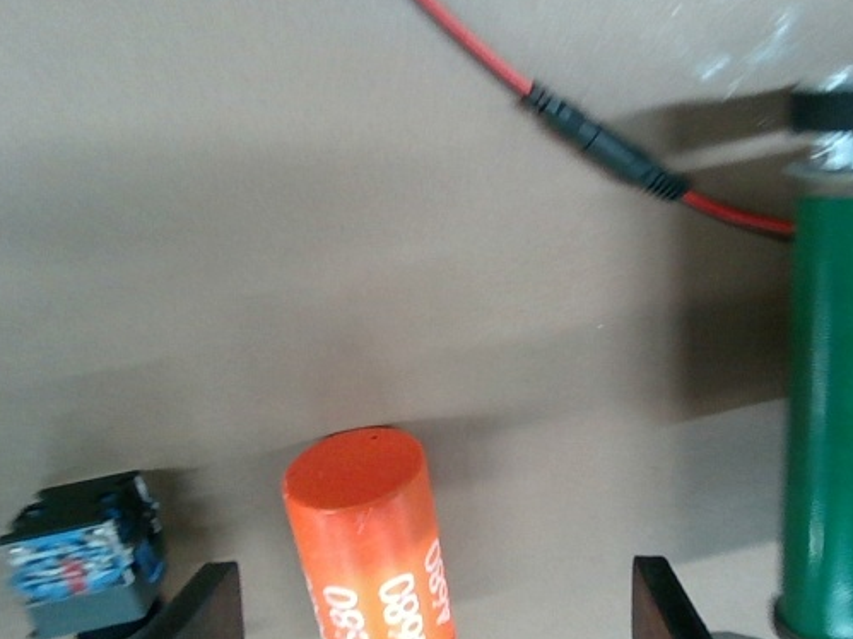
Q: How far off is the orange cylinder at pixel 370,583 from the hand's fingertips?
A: 0.052m
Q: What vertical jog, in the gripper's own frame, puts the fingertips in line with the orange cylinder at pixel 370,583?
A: down 0.022m
